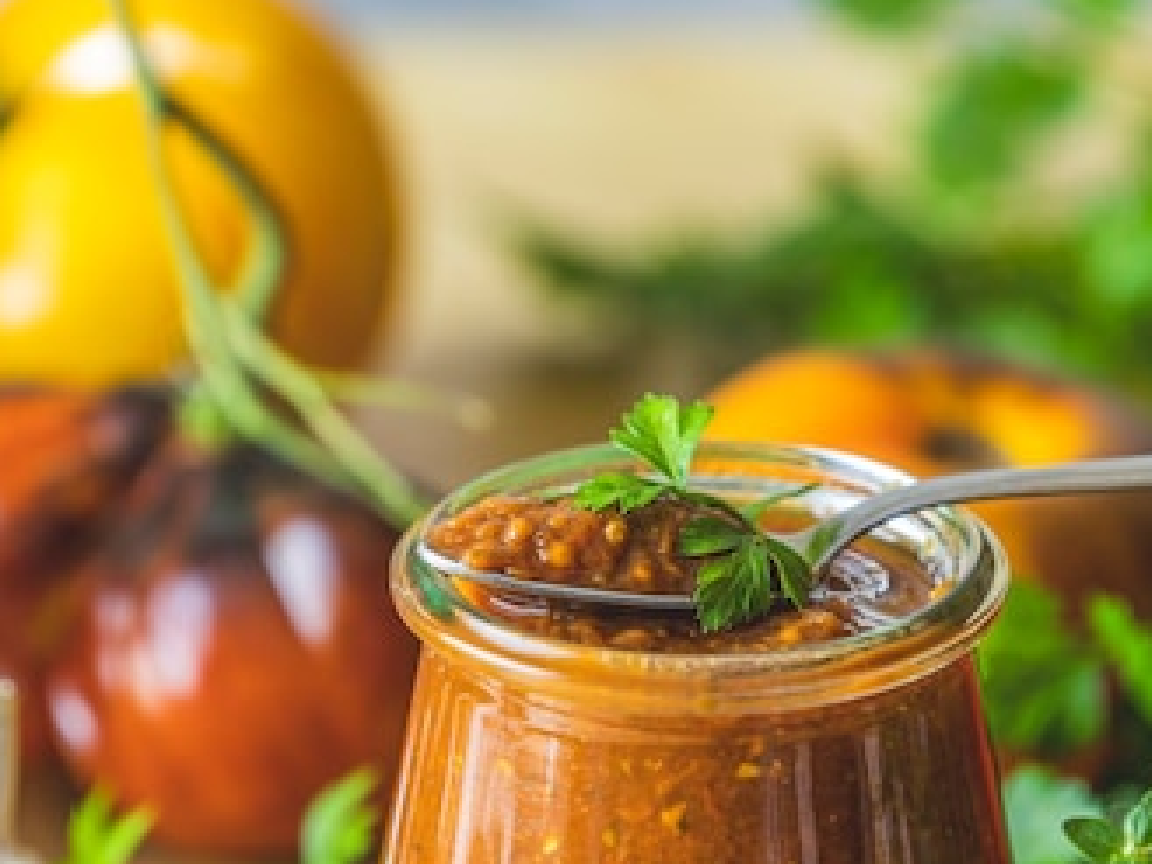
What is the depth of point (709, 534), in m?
0.612
